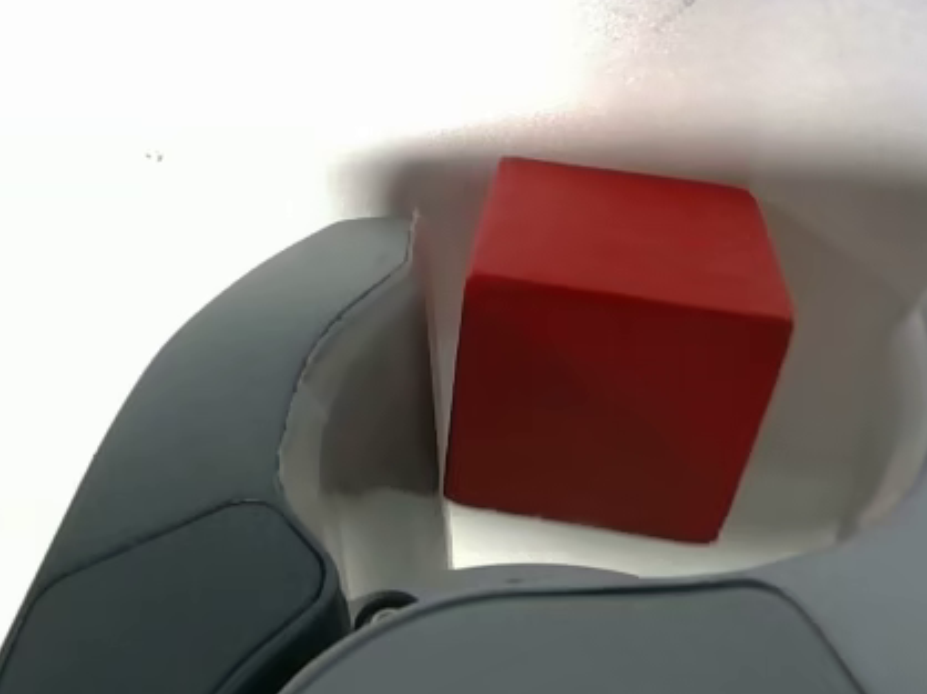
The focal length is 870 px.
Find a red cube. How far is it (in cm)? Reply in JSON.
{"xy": [626, 320], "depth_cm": 10.5}
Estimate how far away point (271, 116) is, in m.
0.144
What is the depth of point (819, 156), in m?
0.131
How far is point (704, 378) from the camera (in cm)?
10.7
